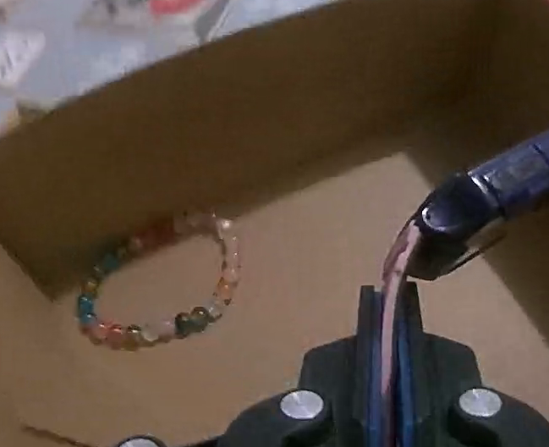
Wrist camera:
1. Estimate how far from the lens the surface at (38, 336) is. (in millimetres) Digits only.
236
2. Tell me the distance from the viewpoint to the surface at (40, 195). (in millimetres) Digits only.
234
3. What is the depth value of the surface at (189, 91) in millimetres? Digits only.
230
